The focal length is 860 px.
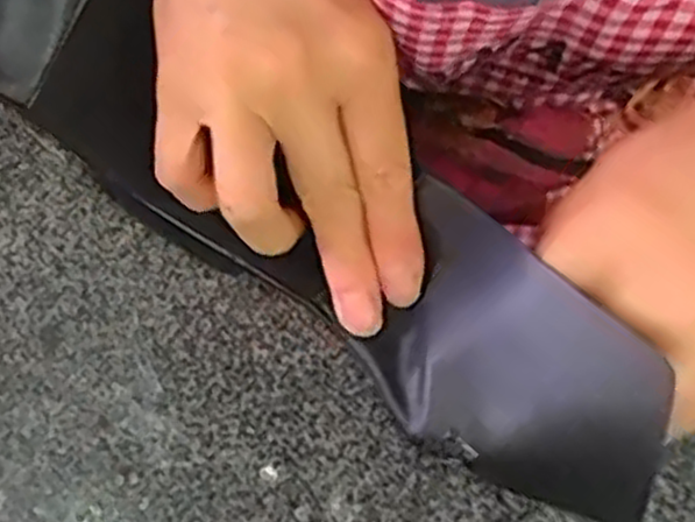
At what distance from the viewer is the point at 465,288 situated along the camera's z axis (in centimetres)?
28.5

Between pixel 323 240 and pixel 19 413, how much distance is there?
0.111 meters

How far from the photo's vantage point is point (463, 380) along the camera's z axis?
0.914 ft

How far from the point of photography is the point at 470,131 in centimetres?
40.0

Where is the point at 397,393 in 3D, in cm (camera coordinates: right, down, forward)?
(1.5, 4.1, 28.4)

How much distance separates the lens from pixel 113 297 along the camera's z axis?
285 millimetres

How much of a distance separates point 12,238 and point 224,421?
3.76 inches

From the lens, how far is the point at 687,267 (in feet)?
0.793

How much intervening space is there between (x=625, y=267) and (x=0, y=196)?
20.3cm

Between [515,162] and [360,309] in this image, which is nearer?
[360,309]

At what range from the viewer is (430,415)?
0.919 ft

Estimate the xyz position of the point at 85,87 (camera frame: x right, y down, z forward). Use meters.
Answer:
(-0.088, -0.058, 0.276)

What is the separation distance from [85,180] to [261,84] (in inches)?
3.49

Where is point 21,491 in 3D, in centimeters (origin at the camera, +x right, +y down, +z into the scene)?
(-10.1, 7.0, 26.2)

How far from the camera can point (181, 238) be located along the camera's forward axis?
29.5cm

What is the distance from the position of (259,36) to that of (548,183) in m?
0.225

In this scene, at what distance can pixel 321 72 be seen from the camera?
0.809 ft

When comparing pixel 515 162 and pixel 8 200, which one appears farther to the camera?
pixel 515 162

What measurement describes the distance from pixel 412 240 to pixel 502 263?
1.13 inches

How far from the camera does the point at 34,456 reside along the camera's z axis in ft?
0.870
